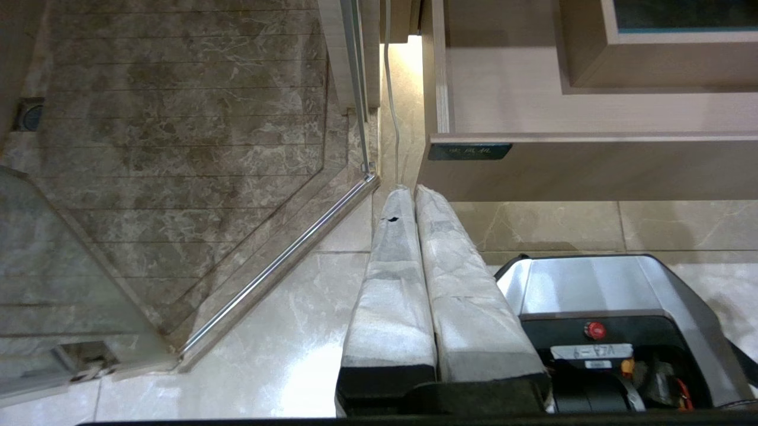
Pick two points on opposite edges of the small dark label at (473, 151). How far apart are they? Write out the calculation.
True size ~ 9.7 cm
Opposite edges: (429, 151), (508, 151)
Size in the image = 508 - 429 = 79 px
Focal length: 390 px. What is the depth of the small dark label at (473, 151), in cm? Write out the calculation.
Distance from the camera = focal length * true size / size in the image = 390 * 9.7 / 79 = 47.9 cm
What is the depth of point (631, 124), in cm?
65.2
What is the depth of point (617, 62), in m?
0.593
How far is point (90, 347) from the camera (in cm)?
55.6
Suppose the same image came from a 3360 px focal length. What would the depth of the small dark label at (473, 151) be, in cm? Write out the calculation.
Distance from the camera = focal length * true size / size in the image = 3360 * 9.7 / 79 = 412.6 cm
